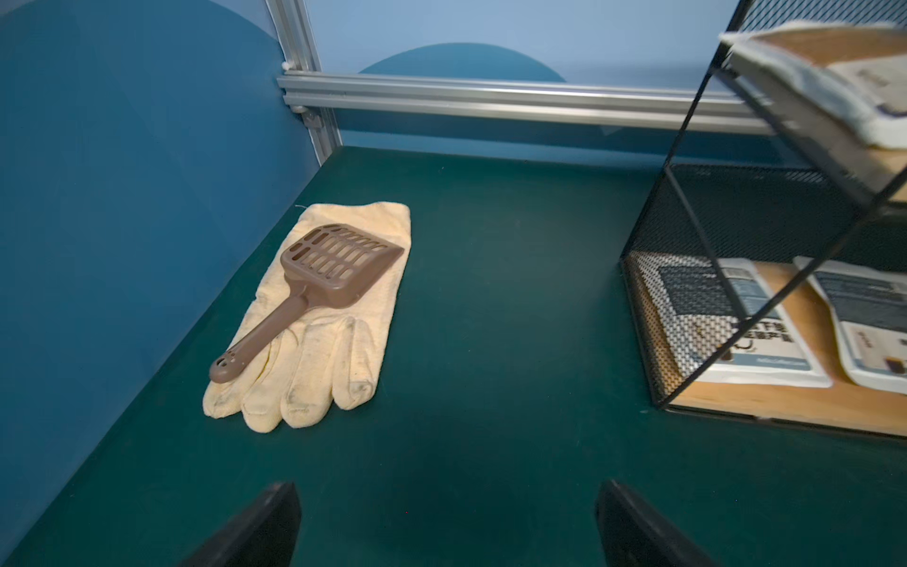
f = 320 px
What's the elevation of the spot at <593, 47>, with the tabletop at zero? Its height is 108 mm.
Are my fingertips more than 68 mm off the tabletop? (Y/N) Y
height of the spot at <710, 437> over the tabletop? It's 0 mm up.
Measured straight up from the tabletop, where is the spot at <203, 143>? Its height is 80 mm.
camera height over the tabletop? The camera is at 230 mm.
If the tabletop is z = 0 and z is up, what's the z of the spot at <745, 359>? Its height is 22 mm.
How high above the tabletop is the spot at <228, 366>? Its height is 16 mm.
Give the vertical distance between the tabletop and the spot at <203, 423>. Its height is 0 mm.
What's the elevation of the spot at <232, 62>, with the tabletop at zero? It's 122 mm up.
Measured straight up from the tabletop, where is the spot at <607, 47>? It's 108 mm up.
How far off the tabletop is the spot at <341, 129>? It's 15 mm up.
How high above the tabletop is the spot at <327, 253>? Its height is 29 mm.
